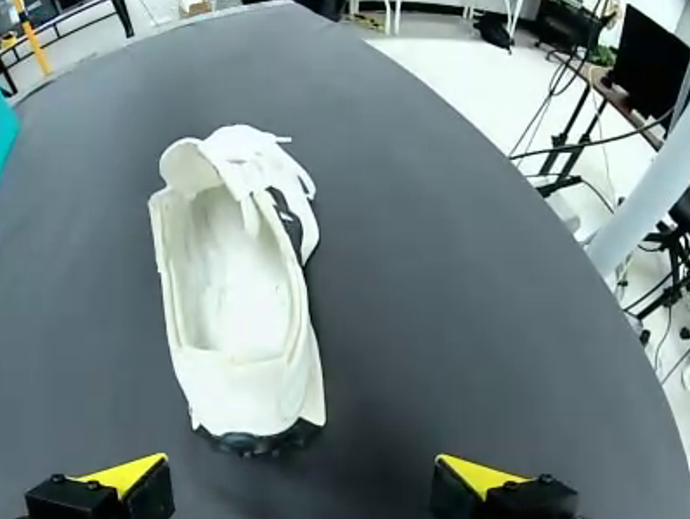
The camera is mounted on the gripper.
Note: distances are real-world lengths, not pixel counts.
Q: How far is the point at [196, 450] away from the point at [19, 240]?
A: About 34.3 centimeters.
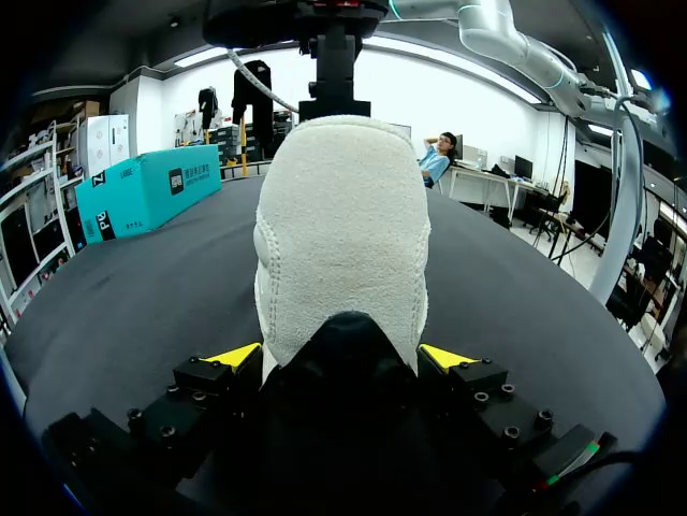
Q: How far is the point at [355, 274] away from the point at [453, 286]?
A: About 15.0 centimeters.
